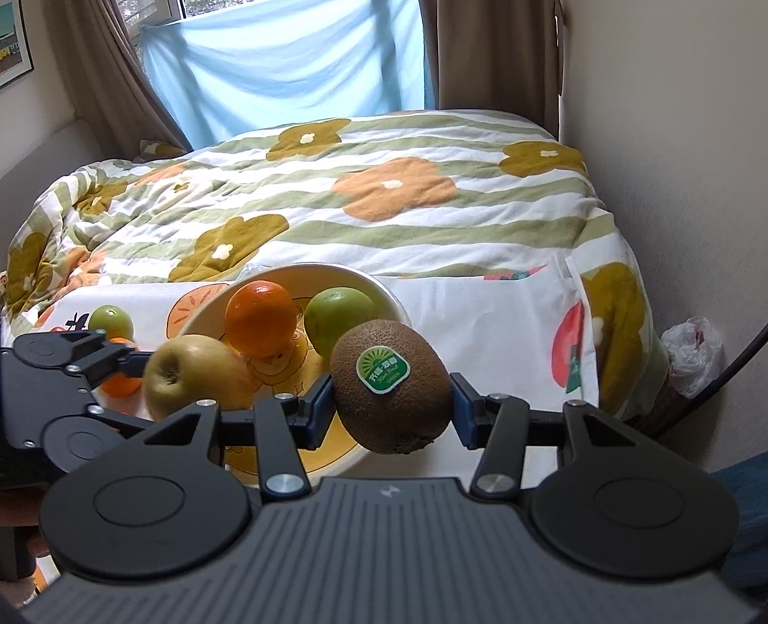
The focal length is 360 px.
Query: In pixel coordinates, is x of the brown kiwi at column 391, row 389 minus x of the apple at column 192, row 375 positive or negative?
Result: positive
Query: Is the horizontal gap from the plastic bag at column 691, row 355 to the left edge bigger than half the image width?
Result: yes
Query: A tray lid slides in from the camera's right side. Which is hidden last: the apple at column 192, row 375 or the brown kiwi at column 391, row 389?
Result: the apple
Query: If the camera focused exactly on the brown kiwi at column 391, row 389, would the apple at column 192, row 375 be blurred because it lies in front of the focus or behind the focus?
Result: behind the focus
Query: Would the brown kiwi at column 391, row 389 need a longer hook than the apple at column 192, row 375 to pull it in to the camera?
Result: no
